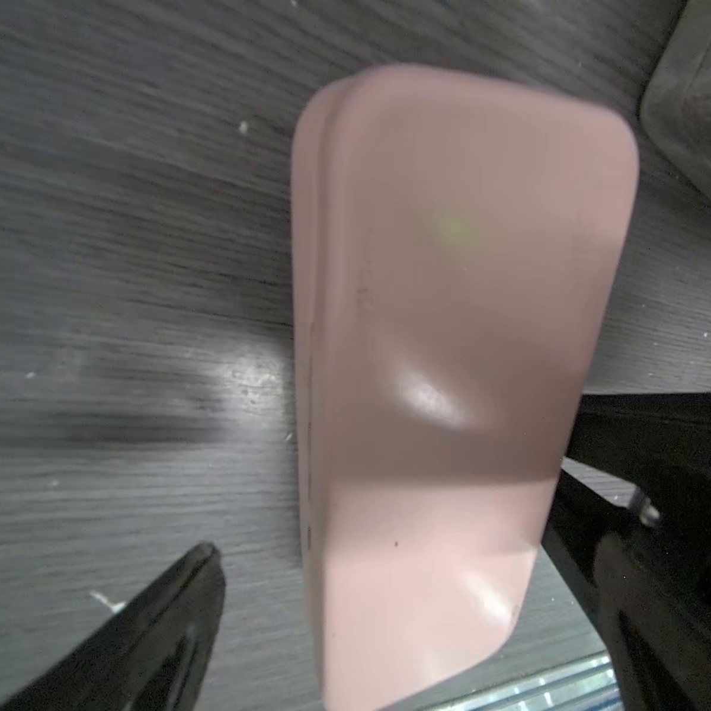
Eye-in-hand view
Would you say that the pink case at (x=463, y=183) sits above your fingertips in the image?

Yes.

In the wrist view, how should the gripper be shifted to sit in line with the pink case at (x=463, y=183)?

In the plane normal to the approach direction, the tool must move to align with the pink case at (x=463, y=183) by 1.0 centimeters right and 8.0 centimeters up.

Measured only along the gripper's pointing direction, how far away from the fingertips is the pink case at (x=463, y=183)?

The approach-axis offset between the TCP and the pink case at (x=463, y=183) is 1.1 centimeters.

